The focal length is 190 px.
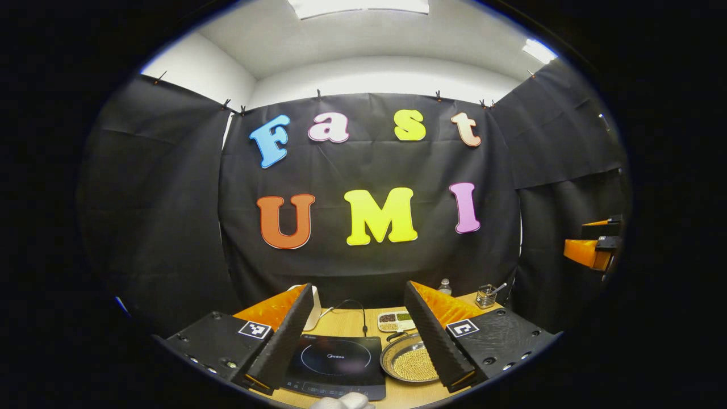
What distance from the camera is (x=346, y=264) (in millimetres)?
815

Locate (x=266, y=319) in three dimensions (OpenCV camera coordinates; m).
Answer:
(-0.058, 0.076, 0.078)

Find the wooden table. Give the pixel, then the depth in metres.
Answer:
(346, 324), 0.592 metres

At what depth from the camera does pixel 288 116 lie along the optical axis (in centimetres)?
89.1

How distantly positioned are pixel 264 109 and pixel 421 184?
3.638ft

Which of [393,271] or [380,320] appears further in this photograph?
[393,271]

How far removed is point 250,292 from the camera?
0.776 metres

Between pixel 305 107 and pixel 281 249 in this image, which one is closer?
pixel 281 249

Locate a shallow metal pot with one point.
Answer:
(408,362)

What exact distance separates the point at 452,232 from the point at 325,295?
731 millimetres

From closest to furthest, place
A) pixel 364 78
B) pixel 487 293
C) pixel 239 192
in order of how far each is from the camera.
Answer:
pixel 487 293
pixel 239 192
pixel 364 78

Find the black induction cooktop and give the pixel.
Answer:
(335, 363)

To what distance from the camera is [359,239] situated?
0.832 meters

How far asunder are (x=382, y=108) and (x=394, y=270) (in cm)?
100.4

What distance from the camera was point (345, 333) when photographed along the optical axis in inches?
20.74

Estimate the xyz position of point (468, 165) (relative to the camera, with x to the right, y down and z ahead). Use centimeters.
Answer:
(61.1, -27.6, 89.2)

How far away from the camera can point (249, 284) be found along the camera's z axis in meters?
0.780

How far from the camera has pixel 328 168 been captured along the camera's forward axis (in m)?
0.862

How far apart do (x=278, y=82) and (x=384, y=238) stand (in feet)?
5.606

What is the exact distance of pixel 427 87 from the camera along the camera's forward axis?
1003 mm
